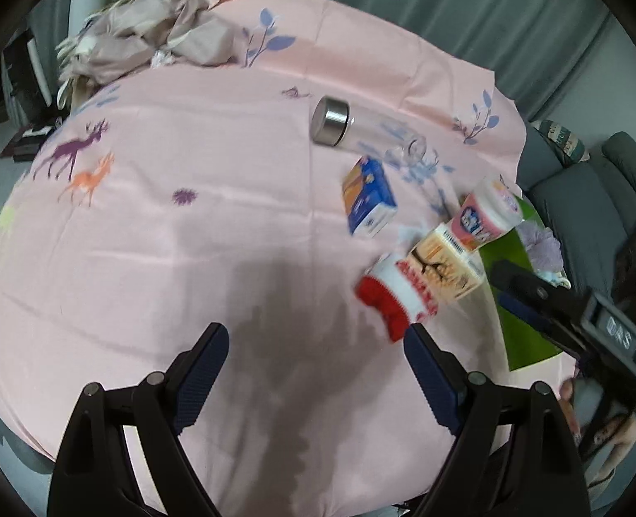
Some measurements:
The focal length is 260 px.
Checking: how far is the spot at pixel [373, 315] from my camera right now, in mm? 209 mm.
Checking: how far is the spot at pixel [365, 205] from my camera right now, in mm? 228 mm.
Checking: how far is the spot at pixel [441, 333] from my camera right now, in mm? 223 mm.
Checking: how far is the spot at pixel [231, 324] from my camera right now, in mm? 168 mm.
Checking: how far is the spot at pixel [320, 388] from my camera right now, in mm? 164 mm.
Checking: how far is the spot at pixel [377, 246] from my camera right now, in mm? 252 mm.
